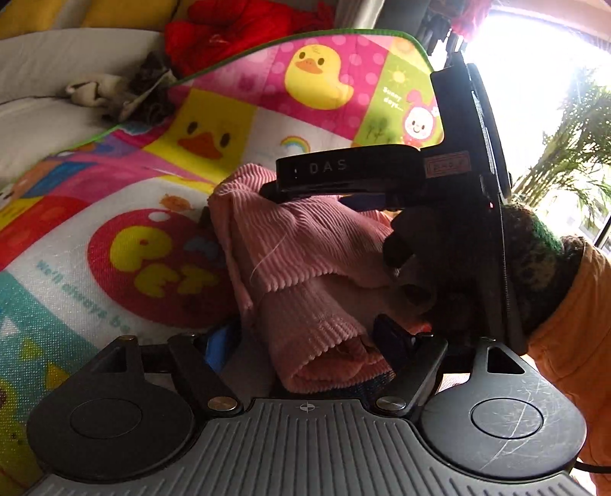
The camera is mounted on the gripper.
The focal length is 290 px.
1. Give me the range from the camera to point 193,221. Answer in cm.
22.8 cm
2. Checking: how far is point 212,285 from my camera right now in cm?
18.1 cm
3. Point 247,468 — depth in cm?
4.1 cm
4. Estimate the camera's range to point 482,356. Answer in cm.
7.7 cm
